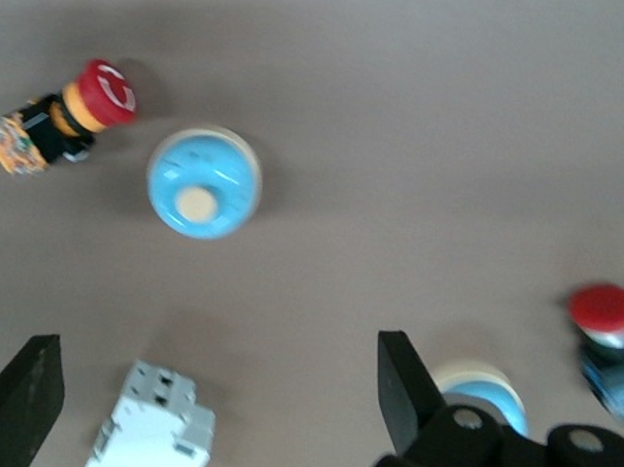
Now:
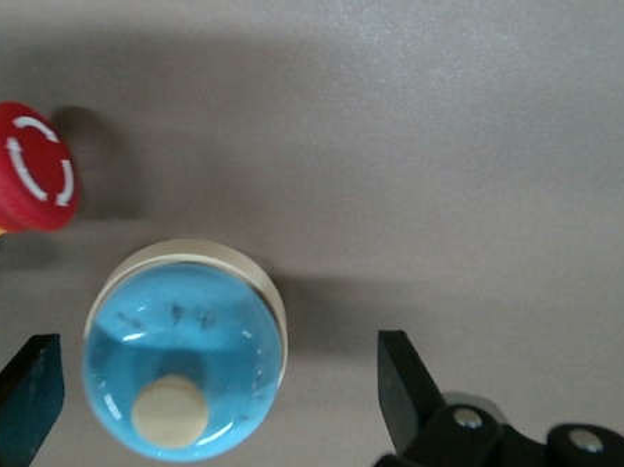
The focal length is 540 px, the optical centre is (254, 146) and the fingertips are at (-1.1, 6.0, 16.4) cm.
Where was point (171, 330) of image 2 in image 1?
[195, 167]
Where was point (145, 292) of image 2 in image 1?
[179, 147]
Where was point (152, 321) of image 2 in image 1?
[184, 162]
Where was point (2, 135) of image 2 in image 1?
[95, 75]
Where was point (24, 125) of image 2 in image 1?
[104, 70]
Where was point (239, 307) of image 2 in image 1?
[233, 156]
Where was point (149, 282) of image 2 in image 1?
[181, 145]
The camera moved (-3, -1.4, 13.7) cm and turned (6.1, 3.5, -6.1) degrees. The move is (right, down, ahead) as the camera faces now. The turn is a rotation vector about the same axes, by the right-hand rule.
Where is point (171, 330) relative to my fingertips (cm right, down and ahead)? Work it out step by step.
Match in image 1: (195, 167)
Lens distortion: small
Without the rotation = (195, 167) rotated by (-6.1, -3.5, 6.1) degrees = (156, 217)
Parallax in y = 217 - 330 = -113 px
Pixels from centre = 217 - 146 = 71 px
Depth = (focal length * move down - pixels from centre * move ahead) / parallax = (540 * (-1.4) - 71 * 13.7) / (-113) = (-756 - 972.7) / (-113) = -1728.7 / (-113) = 15.3 cm
Right of the camera = (x - centre x) * depth / focal length = (171 - 254) * 15.3 / 540 = -2.4 cm
Down from the camera = (y - centre y) * depth / focal length = (330 - 146) * 15.3 / 540 = 5.2 cm
From the fingertips = (right, down, depth) - fingertips = (-2.4, 5.2, 15.3) - (-1.1, 6.0, 16.4) = (-1.3, -0.8, -1.1) cm
Would the fingertips close on that exact spot? yes
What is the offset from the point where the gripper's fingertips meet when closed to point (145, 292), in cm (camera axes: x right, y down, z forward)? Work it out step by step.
Match in image 1: (179, 147)
Lens distortion: small
Without the rotation = (179, 147) rotated by (-6.1, -3.5, 6.1) degrees = (142, 195)
Parallax in y = 195 - 292 = -97 px
Pixels from centre = 195 - 146 = 49 px
Depth = (focal length * move down - pixels from centre * move ahead) / parallax = (540 * (-1.4) - 49 * 13.7) / (-97) = (-756 - 671.3) / (-97) = -1427.3 / (-97) = 14.7 cm
Right of the camera = (x - centre x) * depth / focal length = (145 - 254) * 14.7 / 540 = -3.0 cm
Down from the camera = (y - centre y) * depth / focal length = (292 - 146) * 14.7 / 540 = 4.0 cm
From the fingertips = (right, down, depth) - fingertips = (-3.0, 4.0, 14.7) - (-1.1, 6.0, 16.4) = (-1.9, -2.0, -1.7) cm
Would the fingertips close on that exact spot? no
